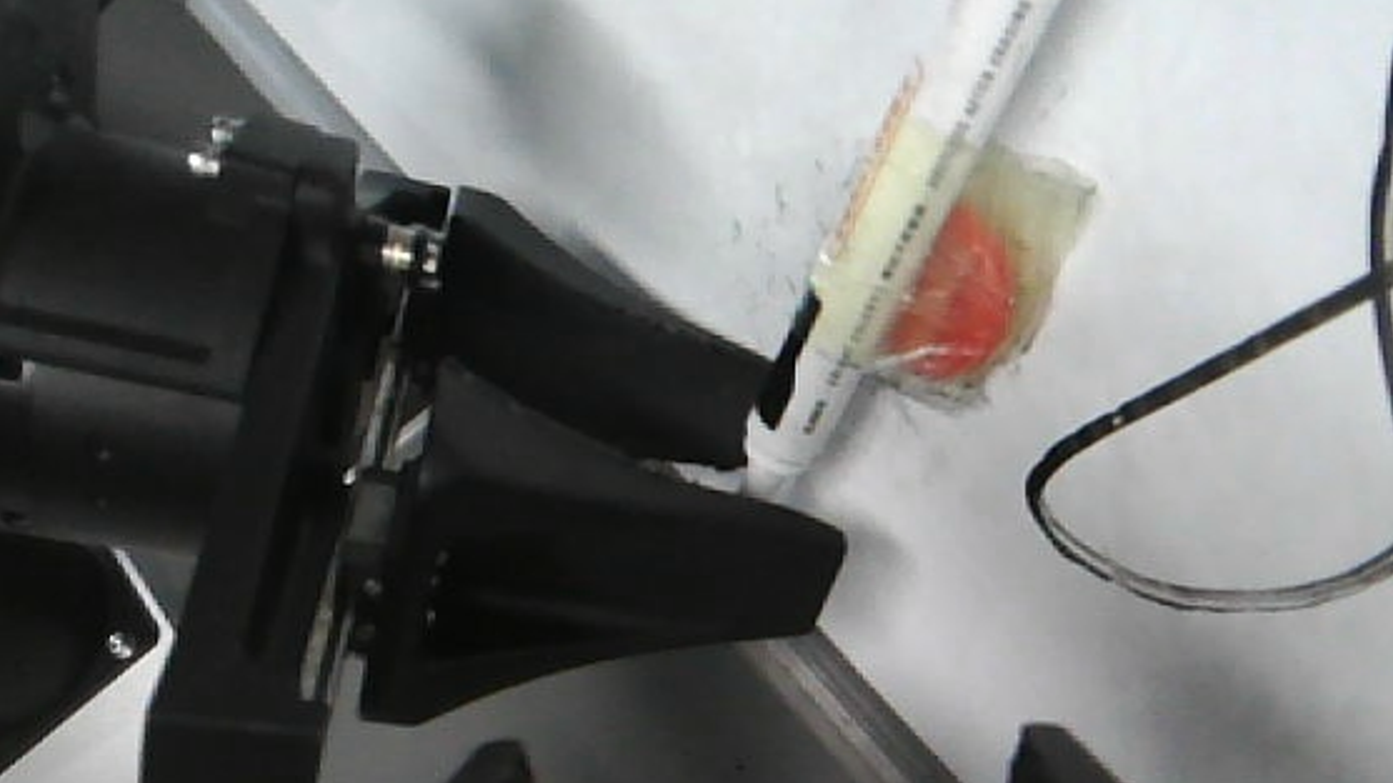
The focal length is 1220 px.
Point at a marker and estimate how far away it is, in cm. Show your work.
Location: (946, 108)
Endpoints: (860, 170), (947, 215)
Size in pixels = √((947 − 860)² + (215 − 170)²) = 98 px
Real size ≈ 1.6 cm
Distance from the camera = focal length × real size ÷ size in pixels = 1220 × 1.6 ÷ 98 = 19.9 cm
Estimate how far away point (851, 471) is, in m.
0.240
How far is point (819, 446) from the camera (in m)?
0.228
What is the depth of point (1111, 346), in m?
0.194
